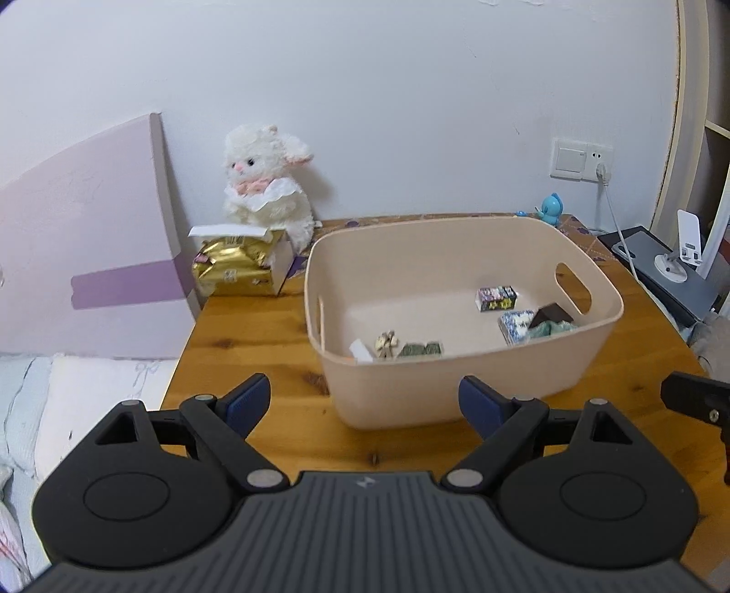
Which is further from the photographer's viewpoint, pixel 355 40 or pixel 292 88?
pixel 292 88

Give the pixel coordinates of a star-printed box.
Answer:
(496, 299)

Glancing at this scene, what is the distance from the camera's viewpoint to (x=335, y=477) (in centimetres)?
6.0

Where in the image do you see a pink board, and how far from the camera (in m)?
(87, 237), 0.540 m

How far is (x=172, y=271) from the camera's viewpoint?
589mm

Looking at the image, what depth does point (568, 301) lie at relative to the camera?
34.6 cm

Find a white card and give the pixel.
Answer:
(362, 351)

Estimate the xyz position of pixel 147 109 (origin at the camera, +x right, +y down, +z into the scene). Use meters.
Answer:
(-0.423, -0.362, 0.481)

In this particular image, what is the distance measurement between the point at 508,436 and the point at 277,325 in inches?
15.34

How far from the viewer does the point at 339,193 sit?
0.63 metres

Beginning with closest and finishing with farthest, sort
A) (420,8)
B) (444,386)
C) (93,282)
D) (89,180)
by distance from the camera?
1. (444,386)
2. (420,8)
3. (89,180)
4. (93,282)

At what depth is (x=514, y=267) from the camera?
42.1cm

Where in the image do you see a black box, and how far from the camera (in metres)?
(555, 315), 0.330 metres

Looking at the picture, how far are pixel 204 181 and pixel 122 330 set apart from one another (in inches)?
16.06

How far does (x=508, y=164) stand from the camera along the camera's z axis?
23.69 inches

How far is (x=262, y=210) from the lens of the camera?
493 millimetres

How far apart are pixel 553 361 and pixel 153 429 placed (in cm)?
28.0

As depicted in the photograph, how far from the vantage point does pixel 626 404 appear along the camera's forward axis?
0.29 m

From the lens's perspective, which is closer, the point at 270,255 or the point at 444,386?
the point at 444,386

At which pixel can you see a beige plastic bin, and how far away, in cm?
(410, 392), 25.1 cm

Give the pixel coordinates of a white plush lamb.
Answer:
(265, 183)

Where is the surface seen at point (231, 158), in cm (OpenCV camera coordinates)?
(-21.2, -21.8, 47.6)

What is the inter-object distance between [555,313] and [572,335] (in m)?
0.12
